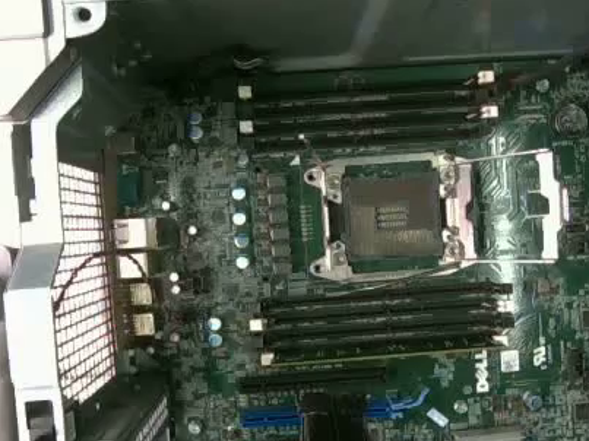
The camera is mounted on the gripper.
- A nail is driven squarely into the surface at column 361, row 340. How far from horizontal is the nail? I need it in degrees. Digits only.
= 86
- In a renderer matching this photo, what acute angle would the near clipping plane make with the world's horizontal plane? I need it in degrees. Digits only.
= 1
